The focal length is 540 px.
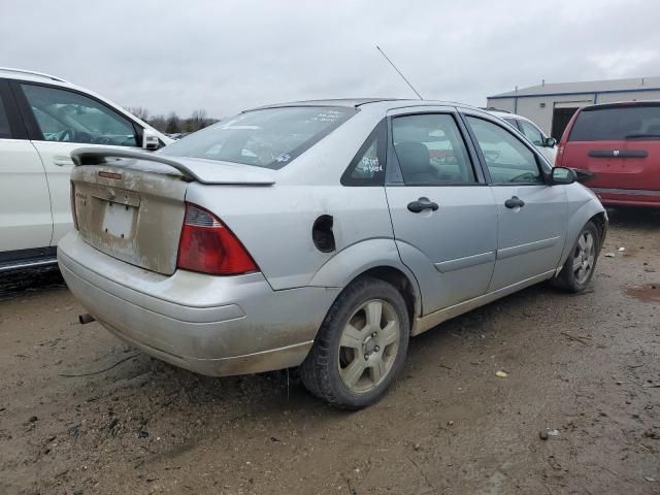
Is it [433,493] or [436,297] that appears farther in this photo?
[436,297]

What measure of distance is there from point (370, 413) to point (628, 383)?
5.03 ft

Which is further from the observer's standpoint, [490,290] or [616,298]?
[616,298]

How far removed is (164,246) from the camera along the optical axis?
2.28m

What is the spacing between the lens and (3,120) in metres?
4.21

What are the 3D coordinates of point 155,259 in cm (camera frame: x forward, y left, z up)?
(233, 76, -5)

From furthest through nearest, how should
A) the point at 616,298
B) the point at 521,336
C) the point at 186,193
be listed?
the point at 616,298 > the point at 521,336 > the point at 186,193

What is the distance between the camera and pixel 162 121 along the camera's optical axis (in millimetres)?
22859

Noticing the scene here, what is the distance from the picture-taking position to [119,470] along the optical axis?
231 centimetres

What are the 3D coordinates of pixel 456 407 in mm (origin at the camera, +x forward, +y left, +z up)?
(2828, -664, -843)

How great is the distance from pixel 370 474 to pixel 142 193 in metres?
1.56

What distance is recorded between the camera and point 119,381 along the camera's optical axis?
3.08 metres

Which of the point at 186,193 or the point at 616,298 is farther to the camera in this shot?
the point at 616,298

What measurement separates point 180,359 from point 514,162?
2.75 m

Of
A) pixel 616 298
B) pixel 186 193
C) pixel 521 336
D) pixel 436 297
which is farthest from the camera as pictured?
pixel 616 298

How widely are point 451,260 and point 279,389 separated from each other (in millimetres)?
1214

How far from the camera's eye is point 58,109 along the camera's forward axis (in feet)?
15.1

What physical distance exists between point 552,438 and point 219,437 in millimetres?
1579

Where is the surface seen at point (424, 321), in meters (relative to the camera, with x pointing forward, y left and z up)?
(3.05, -0.54, -0.42)

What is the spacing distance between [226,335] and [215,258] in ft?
1.02

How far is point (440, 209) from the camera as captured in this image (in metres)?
2.99

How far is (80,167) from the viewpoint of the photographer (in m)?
2.86

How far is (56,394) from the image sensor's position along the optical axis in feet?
9.67
